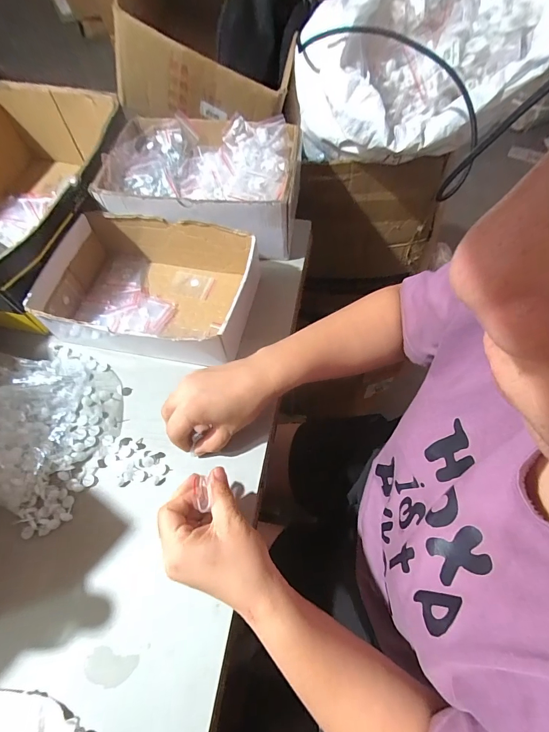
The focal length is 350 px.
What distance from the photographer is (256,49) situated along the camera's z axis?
2.390ft

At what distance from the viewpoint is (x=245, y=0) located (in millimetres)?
650

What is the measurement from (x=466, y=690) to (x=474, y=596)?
58mm

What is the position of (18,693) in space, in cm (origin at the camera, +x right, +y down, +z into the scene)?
(-21.9, 28.4, 27.6)

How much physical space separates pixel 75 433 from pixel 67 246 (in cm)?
25.5

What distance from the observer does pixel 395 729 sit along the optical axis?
0.22m

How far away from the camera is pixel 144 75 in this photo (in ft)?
1.81

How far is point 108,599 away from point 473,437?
35.3 centimetres

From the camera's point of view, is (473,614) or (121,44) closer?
(473,614)

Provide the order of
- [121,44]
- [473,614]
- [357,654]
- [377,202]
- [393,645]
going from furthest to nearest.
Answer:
[377,202]
[121,44]
[393,645]
[357,654]
[473,614]

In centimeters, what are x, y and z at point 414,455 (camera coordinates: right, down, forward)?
(12.8, 8.5, 30.6)

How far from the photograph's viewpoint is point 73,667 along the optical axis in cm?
28.4

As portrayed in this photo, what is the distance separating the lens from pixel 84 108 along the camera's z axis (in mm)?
570

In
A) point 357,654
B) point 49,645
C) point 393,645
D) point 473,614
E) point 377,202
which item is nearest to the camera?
point 473,614

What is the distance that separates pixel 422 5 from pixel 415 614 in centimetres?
68.7

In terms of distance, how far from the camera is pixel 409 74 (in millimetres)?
502

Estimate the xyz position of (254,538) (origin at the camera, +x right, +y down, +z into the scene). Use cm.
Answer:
(-1.6, 14.5, 27.4)

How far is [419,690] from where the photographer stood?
0.26 metres

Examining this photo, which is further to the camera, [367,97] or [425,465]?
[367,97]

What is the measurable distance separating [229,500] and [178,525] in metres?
0.05

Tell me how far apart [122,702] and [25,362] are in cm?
36.2

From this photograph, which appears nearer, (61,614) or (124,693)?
(124,693)

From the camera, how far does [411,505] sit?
299 millimetres
